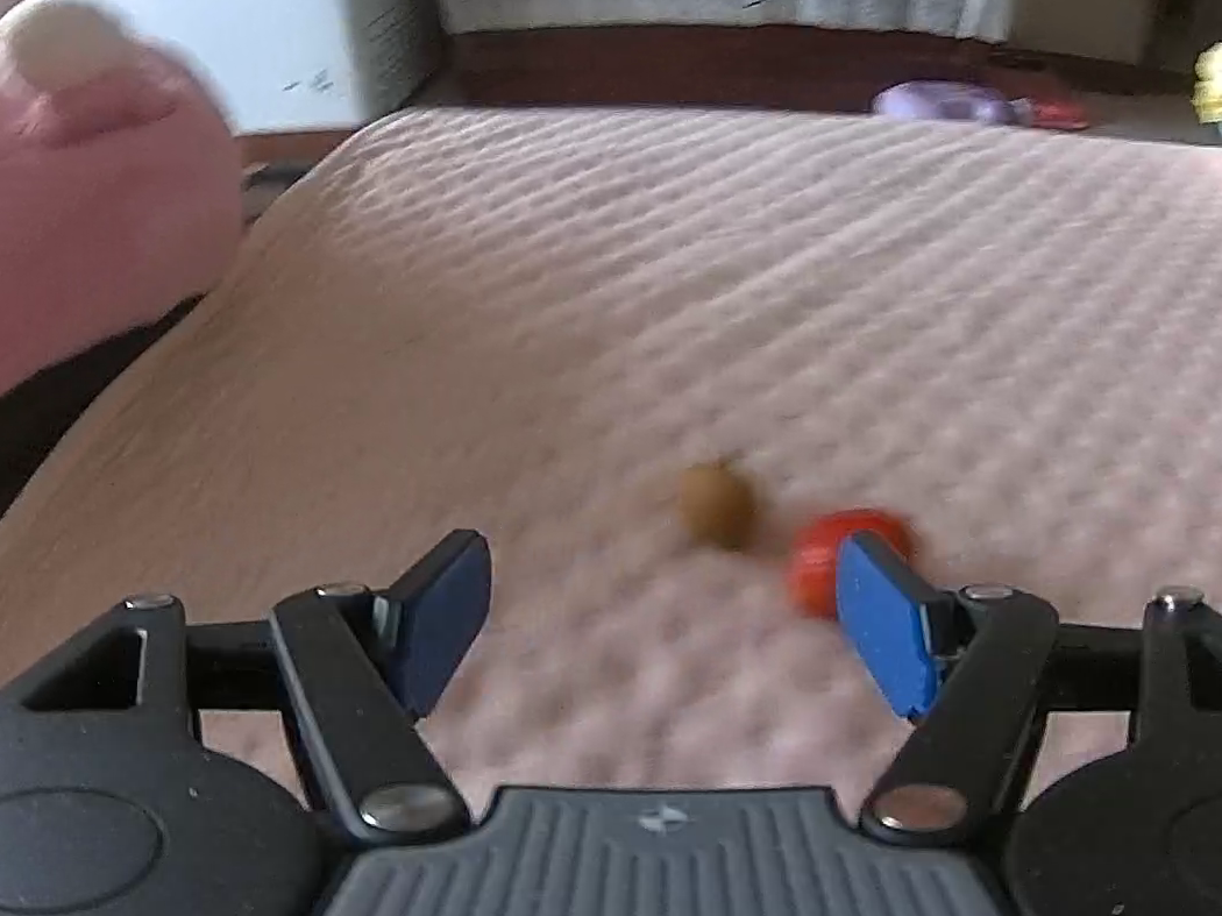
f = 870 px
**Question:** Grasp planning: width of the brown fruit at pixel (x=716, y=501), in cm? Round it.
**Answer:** 2 centimetres

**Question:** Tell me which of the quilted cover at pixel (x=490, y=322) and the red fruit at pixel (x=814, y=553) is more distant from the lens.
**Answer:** the quilted cover

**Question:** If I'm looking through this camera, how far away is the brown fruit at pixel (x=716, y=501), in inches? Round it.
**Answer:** 10 inches

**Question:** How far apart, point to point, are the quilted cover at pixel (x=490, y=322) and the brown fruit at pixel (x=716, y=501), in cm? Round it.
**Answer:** 14 centimetres

